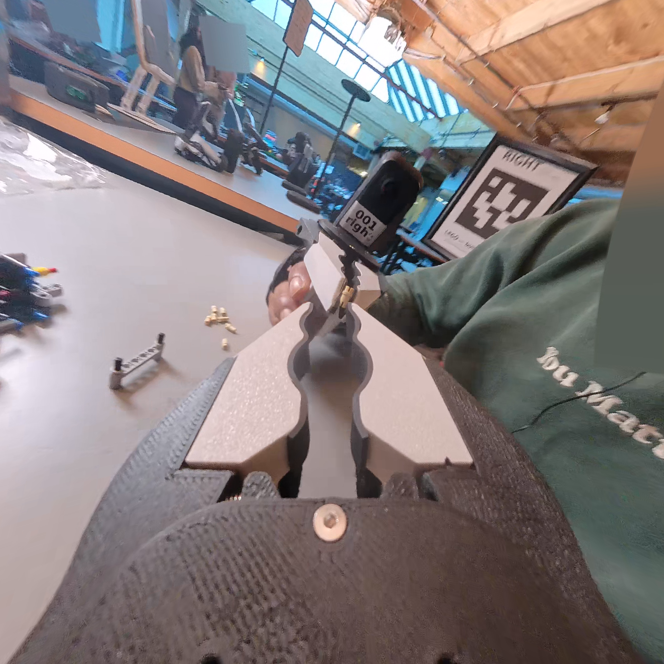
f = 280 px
less depth (the point at [403, 406] vs the point at [618, 13])	the point at [403, 406]
less depth (the point at [14, 256] vs the point at [285, 246])	the point at [14, 256]
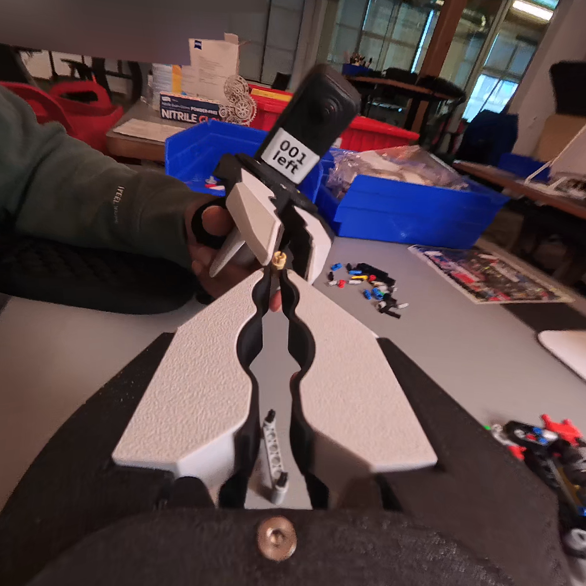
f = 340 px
less depth (the instruction booklet @ [485, 279] vs the point at [522, 241])	the instruction booklet @ [485, 279]
less depth (the point at [341, 98] vs the point at [95, 67])	the point at [341, 98]
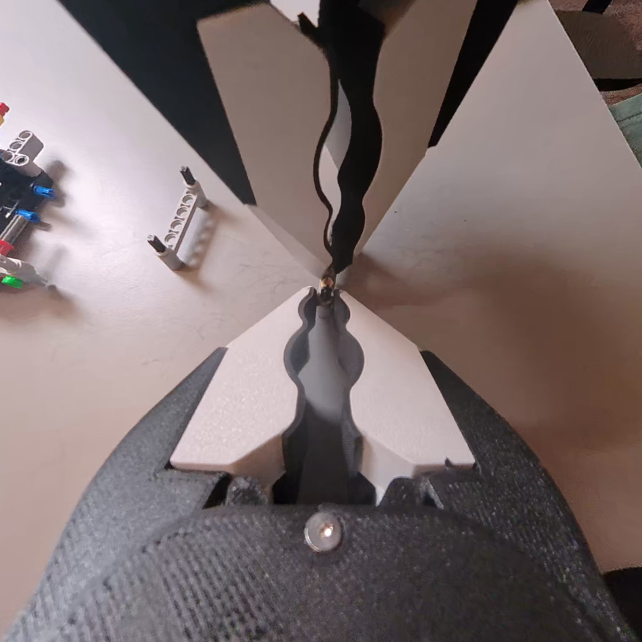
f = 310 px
less depth (the point at [588, 84] vs the loose grey beam @ [183, 225])	the loose grey beam @ [183, 225]
less depth (the point at [592, 152] vs the white table @ [98, 371])	the white table @ [98, 371]
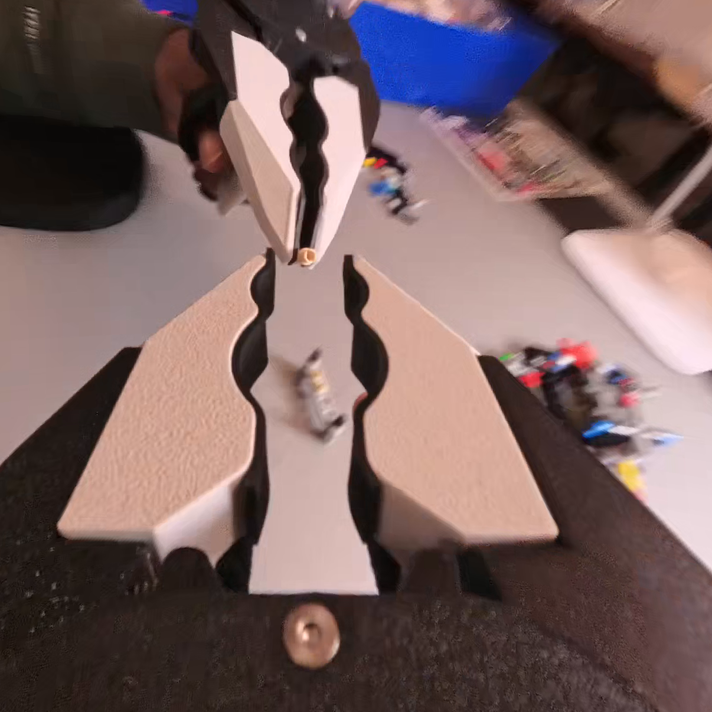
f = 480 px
less depth (the point at [239, 228] vs the point at [113, 394])	the point at [113, 394]
